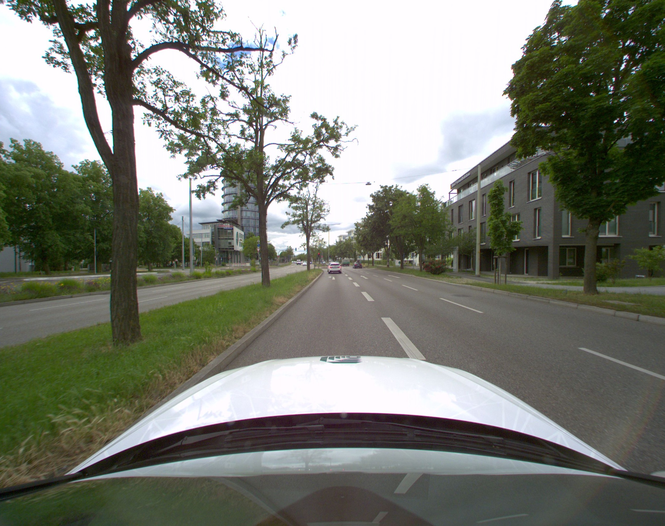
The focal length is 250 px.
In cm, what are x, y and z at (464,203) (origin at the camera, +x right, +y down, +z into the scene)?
(1863, -843, 3647)

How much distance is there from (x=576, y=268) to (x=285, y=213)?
108 feet

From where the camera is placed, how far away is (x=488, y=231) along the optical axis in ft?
48.7

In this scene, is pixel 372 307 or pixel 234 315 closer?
pixel 234 315

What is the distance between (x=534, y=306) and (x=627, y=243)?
20589mm

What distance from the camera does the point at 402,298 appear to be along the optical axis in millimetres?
10530

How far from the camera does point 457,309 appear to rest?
7913 millimetres

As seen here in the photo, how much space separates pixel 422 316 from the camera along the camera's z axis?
22.6 ft

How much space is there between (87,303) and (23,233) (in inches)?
1333

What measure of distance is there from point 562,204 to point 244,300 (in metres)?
12.4

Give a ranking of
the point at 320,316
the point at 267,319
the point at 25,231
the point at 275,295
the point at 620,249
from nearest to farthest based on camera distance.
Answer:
the point at 267,319
the point at 320,316
the point at 275,295
the point at 620,249
the point at 25,231

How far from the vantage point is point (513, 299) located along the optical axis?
958cm

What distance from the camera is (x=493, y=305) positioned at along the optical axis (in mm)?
8347

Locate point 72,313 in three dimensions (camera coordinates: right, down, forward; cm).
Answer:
(-929, 180, 874)

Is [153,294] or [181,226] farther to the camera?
[181,226]

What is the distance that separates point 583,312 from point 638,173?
4831mm

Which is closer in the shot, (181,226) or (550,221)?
(550,221)

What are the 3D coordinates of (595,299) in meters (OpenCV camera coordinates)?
(8.10, 1.17, 7.79)

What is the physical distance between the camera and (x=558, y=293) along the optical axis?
955 centimetres

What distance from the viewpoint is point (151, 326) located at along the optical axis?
524 cm

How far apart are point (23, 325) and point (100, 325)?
10.9 ft

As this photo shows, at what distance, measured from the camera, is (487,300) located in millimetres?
9436

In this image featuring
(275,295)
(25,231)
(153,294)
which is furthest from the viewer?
(25,231)
